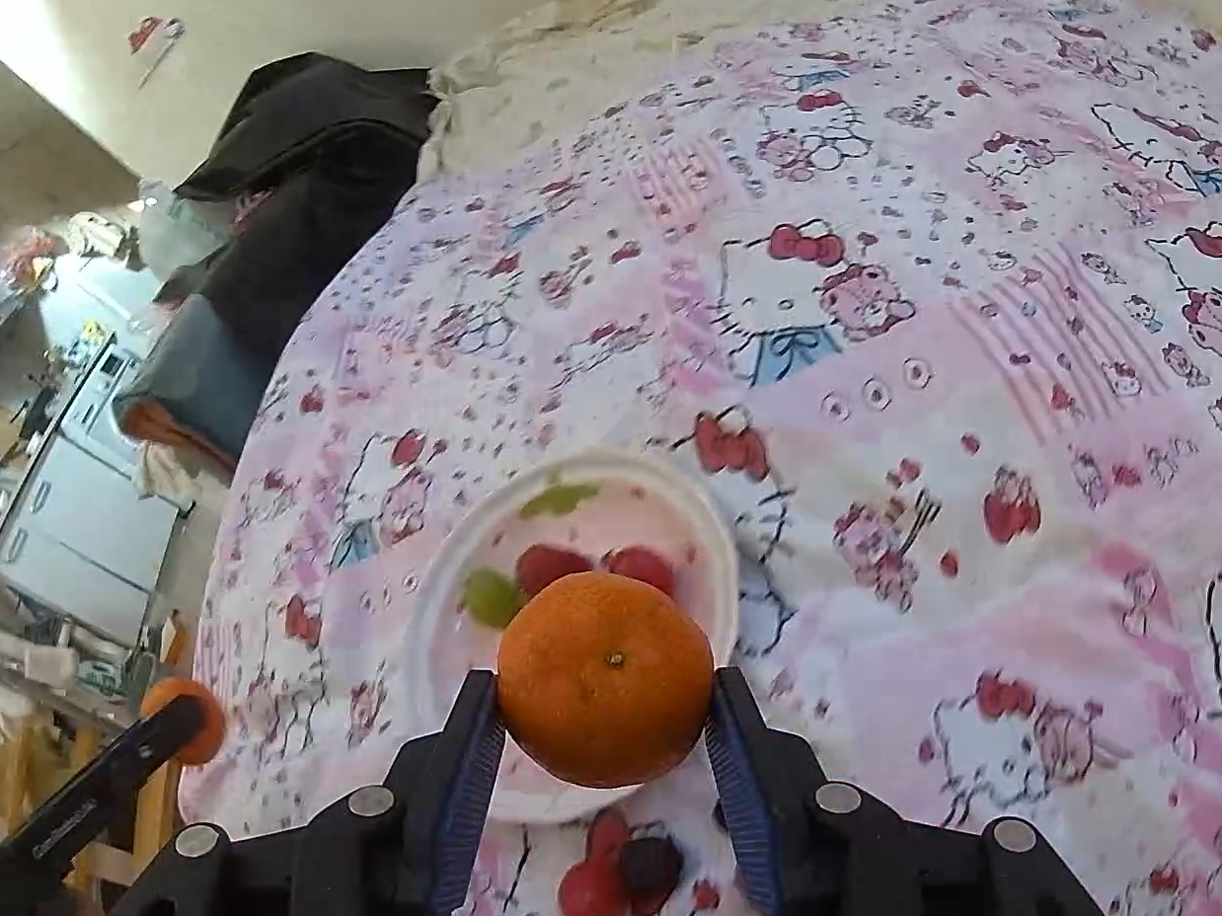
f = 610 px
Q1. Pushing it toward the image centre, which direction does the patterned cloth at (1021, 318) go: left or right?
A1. Left.

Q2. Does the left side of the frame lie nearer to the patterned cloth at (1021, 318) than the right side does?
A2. No.

